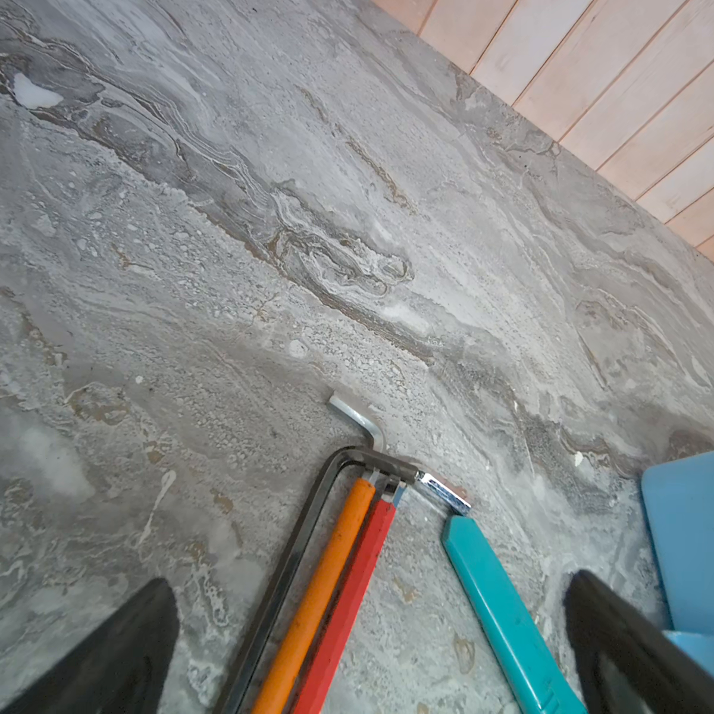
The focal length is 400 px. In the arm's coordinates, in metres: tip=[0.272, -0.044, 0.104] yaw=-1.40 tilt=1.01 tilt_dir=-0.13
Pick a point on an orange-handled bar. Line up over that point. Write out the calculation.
Orange-handled bar: at (315, 601)
Spot straight below the gripper: (269, 594)
Gap right in the image: about 0.018 m
Gap up in the image: about -0.003 m
Image right, in the arm's axes = (cos(yaw), sin(yaw)) = (cos(-1.40), sin(-1.40)) = (0.170, -0.985)
Image up, in the arm's axes = (-sin(yaw), cos(yaw)) = (0.985, 0.170)
Move = gap right * image right + gap up * image up = 0.018 * (0.170, -0.985) + (-0.003) * (0.985, 0.170) = (0.000, -0.018) m
Target = tip + move = (0.272, -0.044) + (0.000, -0.018) = (0.272, -0.062) m
Distance to move = sqrt(0.000^2 + (-0.018)^2) = 0.018 m
Lined up before moving (within 0.02 m)? 0.018 < 0.02, so yes
